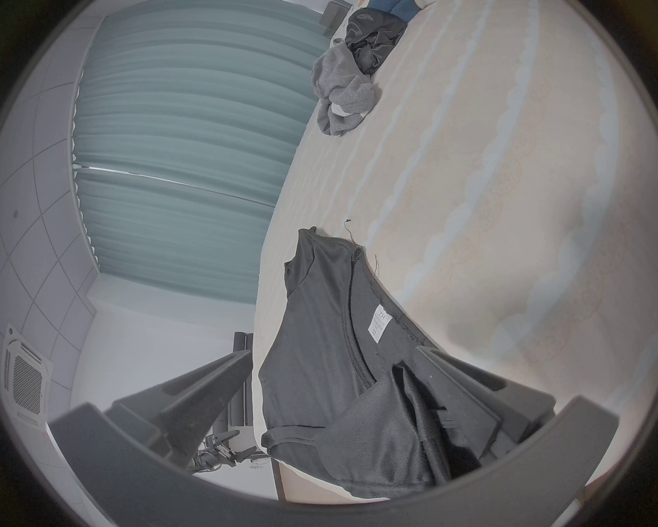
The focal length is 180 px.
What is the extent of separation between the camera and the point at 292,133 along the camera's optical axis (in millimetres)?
1200

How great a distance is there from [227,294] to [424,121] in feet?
8.961

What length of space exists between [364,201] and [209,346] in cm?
260.4

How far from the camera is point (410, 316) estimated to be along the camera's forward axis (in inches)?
5.18

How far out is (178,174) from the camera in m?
1.153

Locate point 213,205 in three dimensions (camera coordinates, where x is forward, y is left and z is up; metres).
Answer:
(1.439, 1.083, 0.549)

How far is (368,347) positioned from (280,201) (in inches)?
42.67

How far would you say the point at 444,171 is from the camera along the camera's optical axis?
0.399 ft

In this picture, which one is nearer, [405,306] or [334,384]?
[405,306]

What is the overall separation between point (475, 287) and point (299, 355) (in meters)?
0.298

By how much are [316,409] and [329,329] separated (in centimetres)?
12.6

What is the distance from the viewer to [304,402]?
0.815 feet

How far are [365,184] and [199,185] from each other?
1699 mm

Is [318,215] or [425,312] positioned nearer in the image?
[425,312]

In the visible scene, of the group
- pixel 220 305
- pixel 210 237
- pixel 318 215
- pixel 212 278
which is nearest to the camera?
pixel 318 215

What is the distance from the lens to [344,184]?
28.1 cm

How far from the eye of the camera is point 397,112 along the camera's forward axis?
0.184 m

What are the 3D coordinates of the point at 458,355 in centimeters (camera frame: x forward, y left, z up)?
(9.0, -8.3, -5.9)

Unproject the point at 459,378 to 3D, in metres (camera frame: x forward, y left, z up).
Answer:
(0.052, -0.051, -0.045)

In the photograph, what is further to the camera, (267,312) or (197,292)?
(197,292)

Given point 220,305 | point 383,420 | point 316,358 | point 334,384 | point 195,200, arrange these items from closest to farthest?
point 383,420
point 334,384
point 316,358
point 195,200
point 220,305

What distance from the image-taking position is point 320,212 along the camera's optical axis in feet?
1.170

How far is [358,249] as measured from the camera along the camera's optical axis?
203 mm
